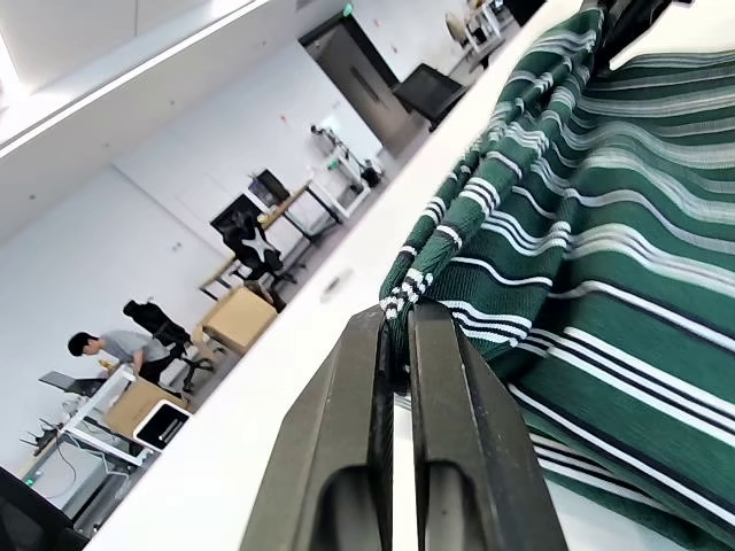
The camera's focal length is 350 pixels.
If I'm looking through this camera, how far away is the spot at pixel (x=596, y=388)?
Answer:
around 3.4 inches
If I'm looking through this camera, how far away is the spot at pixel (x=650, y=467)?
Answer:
around 3.0 inches
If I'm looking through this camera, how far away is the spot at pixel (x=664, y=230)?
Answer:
around 4.6 inches
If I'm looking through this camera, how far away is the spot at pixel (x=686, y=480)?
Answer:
around 3.0 inches
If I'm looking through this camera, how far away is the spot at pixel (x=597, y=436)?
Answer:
around 3.2 inches
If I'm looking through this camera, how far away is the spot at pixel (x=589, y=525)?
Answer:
around 4.3 inches
